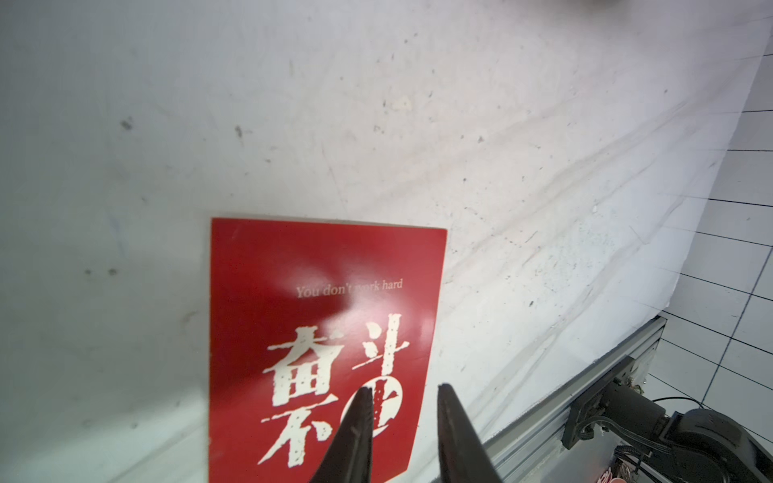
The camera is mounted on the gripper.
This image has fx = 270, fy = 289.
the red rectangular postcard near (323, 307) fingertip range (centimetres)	4
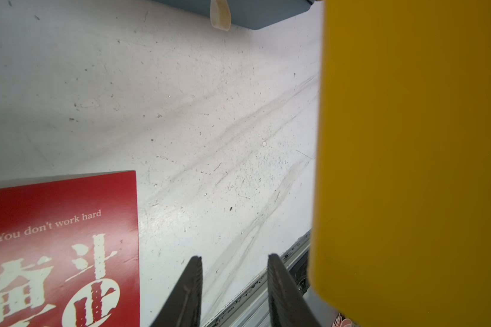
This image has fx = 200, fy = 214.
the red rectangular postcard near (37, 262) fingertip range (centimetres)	12
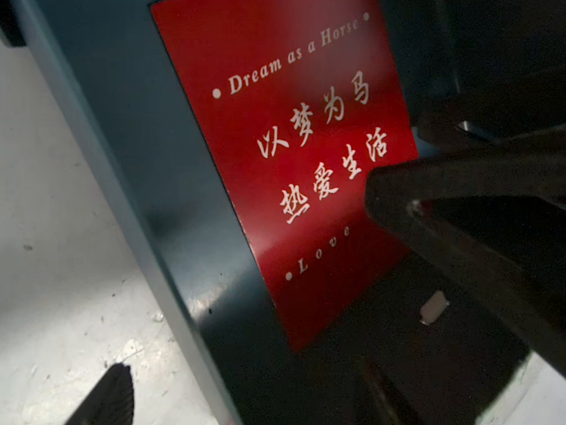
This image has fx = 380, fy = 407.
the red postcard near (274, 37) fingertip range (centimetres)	11
